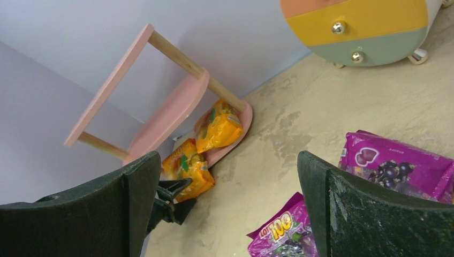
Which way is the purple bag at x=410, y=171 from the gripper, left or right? Looks like right.
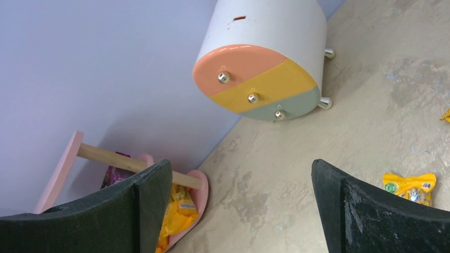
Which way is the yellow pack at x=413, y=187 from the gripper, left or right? Looks like right.
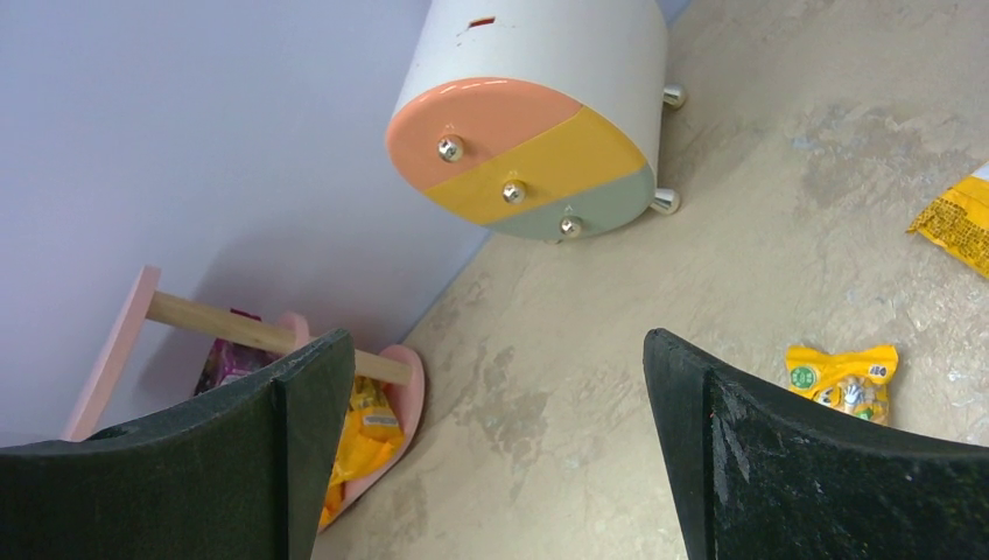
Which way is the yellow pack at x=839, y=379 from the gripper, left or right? Looks like right.
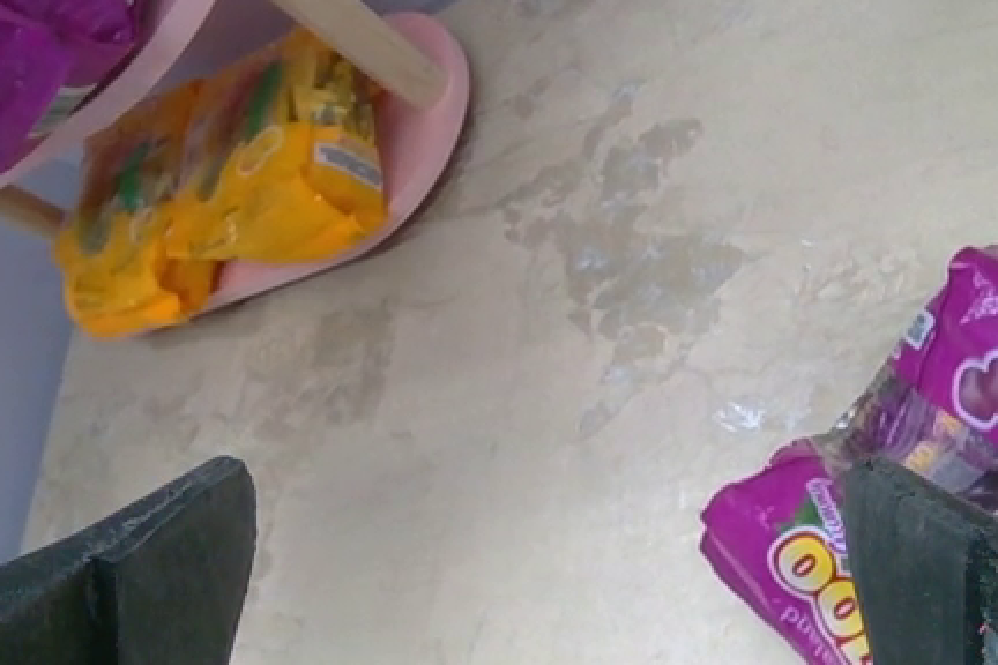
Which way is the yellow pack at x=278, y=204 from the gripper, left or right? Looks like left.
